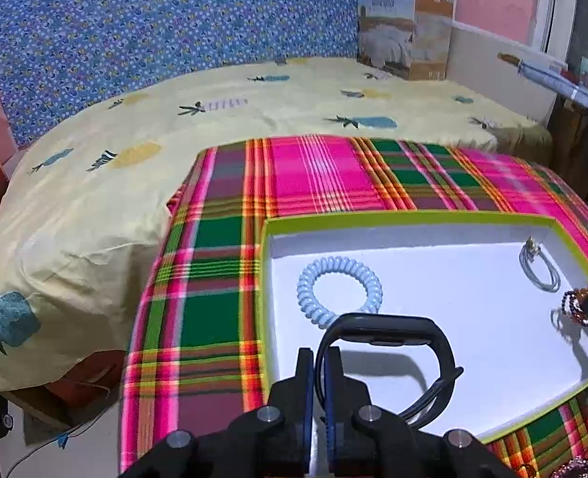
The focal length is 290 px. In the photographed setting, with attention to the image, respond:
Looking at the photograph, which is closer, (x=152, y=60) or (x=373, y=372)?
(x=373, y=372)

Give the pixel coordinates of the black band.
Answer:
(396,334)

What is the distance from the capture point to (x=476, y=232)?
0.682ft

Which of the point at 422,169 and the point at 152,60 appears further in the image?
the point at 152,60

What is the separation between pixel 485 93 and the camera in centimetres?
107.3

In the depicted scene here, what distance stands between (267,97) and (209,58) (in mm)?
548

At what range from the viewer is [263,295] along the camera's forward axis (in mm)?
148

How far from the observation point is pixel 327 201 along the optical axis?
260mm

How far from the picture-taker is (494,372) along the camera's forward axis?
13.1 centimetres

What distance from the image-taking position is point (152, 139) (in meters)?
0.589

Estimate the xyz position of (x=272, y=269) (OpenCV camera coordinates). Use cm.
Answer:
(-1.5, 2.1, 19.5)

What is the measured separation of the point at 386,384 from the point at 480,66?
155.3 cm

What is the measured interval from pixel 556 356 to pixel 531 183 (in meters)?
0.297

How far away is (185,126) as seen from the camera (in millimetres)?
633

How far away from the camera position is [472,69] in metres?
1.071

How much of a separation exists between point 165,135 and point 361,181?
514 millimetres

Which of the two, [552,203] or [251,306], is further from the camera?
[552,203]

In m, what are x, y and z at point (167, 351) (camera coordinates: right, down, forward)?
(-0.076, 0.063, 0.151)
